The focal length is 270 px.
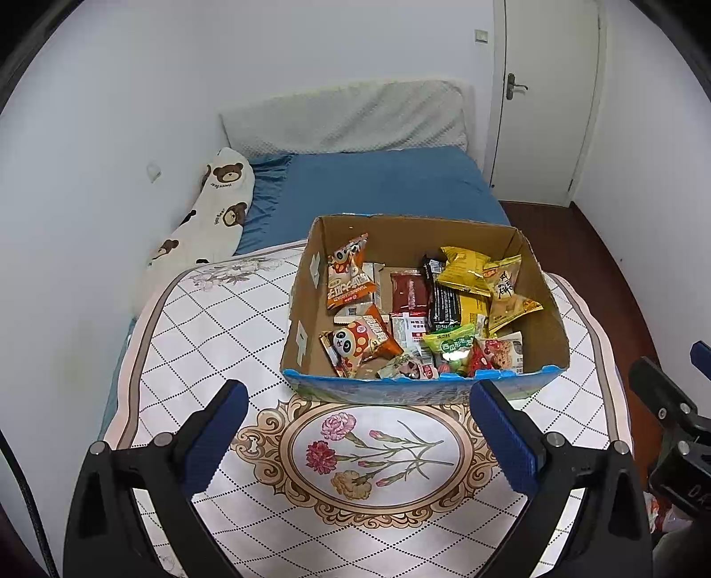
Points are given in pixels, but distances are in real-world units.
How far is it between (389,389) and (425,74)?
5.830 feet

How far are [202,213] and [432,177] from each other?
1.184 m

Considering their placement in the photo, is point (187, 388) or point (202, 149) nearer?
point (187, 388)

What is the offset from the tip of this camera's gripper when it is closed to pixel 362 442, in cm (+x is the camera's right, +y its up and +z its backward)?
(1.1, -15.2, -19.1)

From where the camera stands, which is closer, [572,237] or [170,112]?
[170,112]

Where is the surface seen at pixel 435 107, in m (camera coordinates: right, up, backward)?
(0.490, 1.162, -1.299)

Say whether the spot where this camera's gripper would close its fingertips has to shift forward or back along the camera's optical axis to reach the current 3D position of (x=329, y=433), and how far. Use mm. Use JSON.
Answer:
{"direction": "forward", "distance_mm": 201}

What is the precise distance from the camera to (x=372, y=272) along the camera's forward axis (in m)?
0.428

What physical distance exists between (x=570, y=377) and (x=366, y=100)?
1681 mm

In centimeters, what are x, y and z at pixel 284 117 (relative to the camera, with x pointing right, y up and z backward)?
(-45.1, 117.7, -144.1)

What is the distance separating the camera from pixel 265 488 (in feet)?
0.966

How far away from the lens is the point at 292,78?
4.152 ft

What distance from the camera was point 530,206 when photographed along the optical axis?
1.941 m

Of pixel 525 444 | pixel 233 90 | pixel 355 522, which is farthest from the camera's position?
pixel 233 90

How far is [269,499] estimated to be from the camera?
28.6 cm

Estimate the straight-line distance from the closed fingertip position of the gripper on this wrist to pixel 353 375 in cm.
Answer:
21.3

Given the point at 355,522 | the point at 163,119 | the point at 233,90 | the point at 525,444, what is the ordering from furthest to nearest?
the point at 233,90 > the point at 163,119 > the point at 355,522 > the point at 525,444

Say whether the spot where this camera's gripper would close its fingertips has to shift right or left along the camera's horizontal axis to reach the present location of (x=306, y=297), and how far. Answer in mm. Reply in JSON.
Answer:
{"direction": "left", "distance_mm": 65}

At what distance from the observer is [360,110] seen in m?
1.368

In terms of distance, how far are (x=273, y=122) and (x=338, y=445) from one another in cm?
184.5

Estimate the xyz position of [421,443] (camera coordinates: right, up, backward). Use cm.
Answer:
(8.8, -18.9, -31.4)

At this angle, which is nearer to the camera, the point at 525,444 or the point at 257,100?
the point at 525,444

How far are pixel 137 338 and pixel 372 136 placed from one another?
5.372 ft

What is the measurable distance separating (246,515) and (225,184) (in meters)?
1.527

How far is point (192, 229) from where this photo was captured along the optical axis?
1.117 meters

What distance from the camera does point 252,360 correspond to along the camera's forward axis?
377mm

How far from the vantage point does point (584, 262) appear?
1.547m
